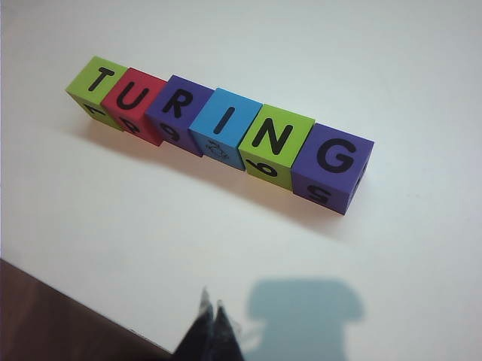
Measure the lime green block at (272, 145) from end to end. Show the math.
True span ≈ 6.7 cm
Opposite edges: (262, 178), (285, 109)
Span in the image = √((285 − 262)² + (178 − 109)²) = 73 px
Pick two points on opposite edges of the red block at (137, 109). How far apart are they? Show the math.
True span ≈ 6.4 cm
Opposite edges: (127, 130), (154, 77)
Span in the image = √((154 − 127)² + (130 − 77)²) = 59 px
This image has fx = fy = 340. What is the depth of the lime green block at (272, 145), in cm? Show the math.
Distance = focal length × true span / span in the image = 340 × 6.7 / 73 = 31.2 cm
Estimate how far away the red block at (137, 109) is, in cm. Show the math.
Distance = focal length × true span / span in the image = 340 × 6.4 / 59 = 36.9 cm
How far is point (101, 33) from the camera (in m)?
0.467
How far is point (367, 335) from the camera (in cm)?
26.3
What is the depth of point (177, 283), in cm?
30.4
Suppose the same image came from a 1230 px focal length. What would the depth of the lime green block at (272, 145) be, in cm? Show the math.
Distance = focal length × true span / span in the image = 1230 × 6.7 / 73 = 112.9 cm
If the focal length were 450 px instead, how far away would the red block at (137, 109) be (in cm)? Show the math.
Distance = focal length × true span / span in the image = 450 × 6.4 / 59 = 48.8 cm
